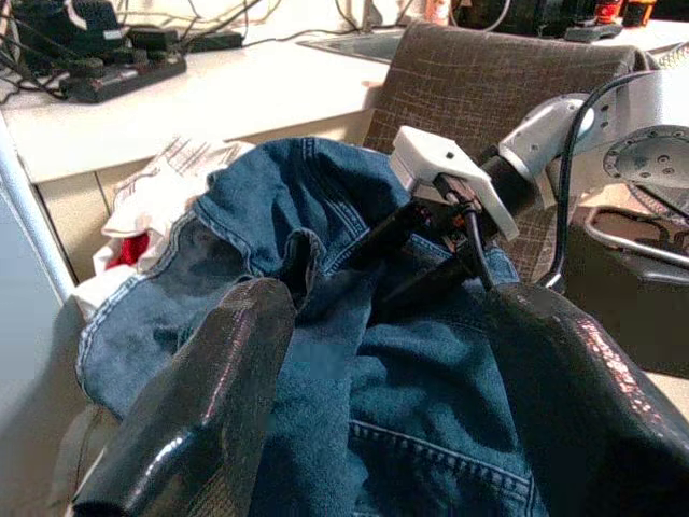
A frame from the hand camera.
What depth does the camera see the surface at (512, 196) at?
around 11.0in
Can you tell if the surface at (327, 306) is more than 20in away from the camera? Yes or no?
no
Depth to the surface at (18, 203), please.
around 10.2in
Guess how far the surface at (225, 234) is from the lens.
around 11.8in
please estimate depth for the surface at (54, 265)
around 11.5in
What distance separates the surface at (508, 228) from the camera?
around 11.2in
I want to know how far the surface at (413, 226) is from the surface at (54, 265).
around 9.7in
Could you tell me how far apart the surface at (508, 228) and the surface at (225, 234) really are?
around 7.4in
